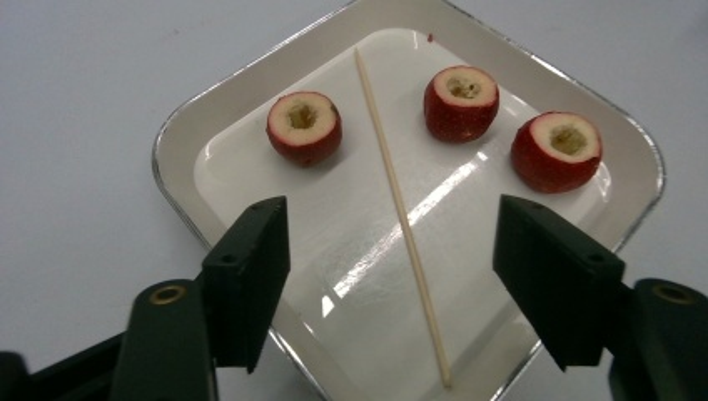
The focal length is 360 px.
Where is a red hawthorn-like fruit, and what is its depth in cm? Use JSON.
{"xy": [461, 99], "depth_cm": 13.9}
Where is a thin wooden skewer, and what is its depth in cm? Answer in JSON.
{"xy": [419, 271], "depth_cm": 13.0}
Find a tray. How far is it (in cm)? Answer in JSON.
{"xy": [349, 329], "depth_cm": 12.2}
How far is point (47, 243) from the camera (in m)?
0.140
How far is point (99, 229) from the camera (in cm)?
14.3
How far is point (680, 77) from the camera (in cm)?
17.3
